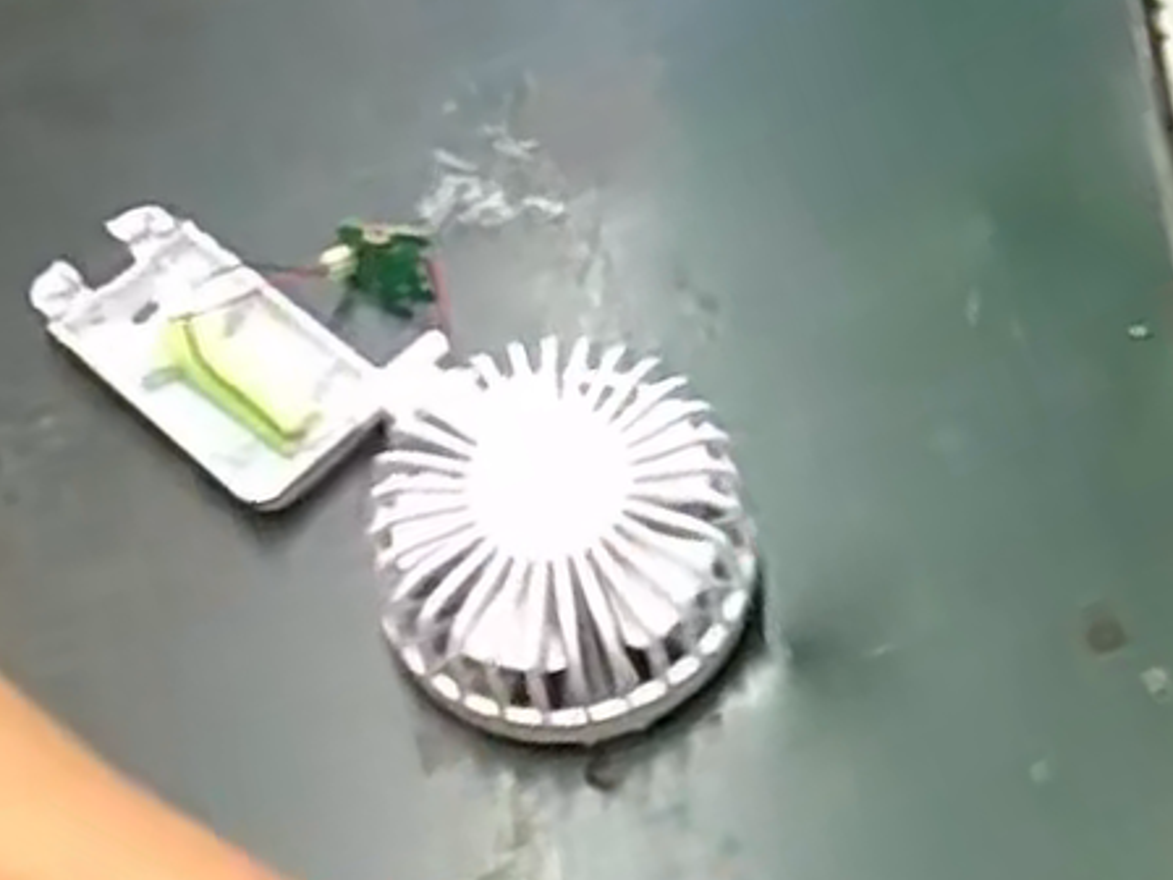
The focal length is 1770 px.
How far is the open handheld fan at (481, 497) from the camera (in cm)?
42.6
